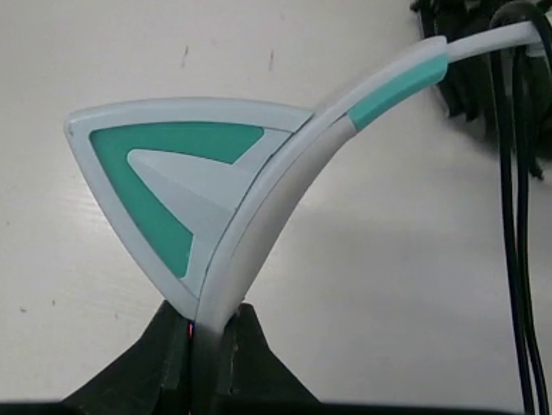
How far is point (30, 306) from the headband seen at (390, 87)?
375 mm.
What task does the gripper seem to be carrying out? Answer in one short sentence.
The gripper seems to be holding or picking up a cat-ear headset or headband.
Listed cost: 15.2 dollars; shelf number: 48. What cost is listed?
15.2 dollars
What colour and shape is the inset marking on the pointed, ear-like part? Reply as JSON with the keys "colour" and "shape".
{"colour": "green", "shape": "V"}
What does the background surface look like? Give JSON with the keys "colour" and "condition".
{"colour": "white", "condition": "mostly plain with a few small marks"}
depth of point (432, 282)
391 mm.
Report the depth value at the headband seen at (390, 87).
116 mm.
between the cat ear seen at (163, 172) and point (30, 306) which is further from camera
Point (30, 306).
